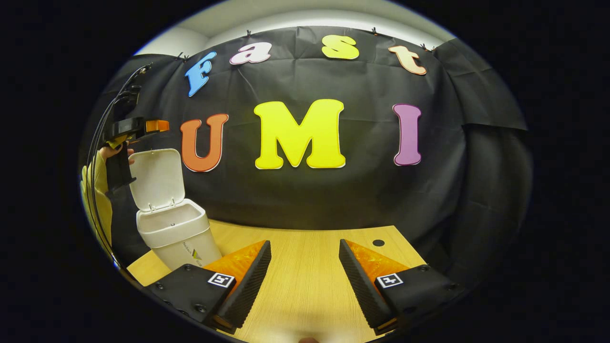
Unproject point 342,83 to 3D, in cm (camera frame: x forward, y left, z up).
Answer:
(54.9, -16.2, 47.1)

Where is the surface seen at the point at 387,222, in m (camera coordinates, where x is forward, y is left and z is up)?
(0.679, -0.421, -0.270)

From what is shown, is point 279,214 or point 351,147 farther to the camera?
point 279,214

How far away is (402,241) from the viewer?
0.540 metres

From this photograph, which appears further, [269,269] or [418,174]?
[418,174]

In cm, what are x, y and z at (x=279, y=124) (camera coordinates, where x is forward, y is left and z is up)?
(57.3, 10.7, 23.9)

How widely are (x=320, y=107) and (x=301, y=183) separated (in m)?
0.361

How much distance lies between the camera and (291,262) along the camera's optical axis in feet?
1.548

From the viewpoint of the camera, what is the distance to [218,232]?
0.611 meters

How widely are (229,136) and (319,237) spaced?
65.5 cm

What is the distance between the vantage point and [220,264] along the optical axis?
0.087 metres

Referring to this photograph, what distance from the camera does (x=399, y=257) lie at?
17.18 inches

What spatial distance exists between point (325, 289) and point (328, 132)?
632mm

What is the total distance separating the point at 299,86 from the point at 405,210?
2.813 feet

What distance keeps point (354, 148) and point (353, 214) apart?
13.33 inches

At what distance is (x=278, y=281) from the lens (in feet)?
1.214

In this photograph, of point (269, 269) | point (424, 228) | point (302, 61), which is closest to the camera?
point (269, 269)

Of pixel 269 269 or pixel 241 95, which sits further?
pixel 241 95

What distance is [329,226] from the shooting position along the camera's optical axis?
27.07 inches

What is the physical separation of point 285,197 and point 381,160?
45.3 cm

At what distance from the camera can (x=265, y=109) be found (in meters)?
0.564

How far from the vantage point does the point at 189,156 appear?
64.3 centimetres

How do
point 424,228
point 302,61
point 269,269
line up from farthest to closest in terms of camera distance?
point 424,228 > point 302,61 > point 269,269
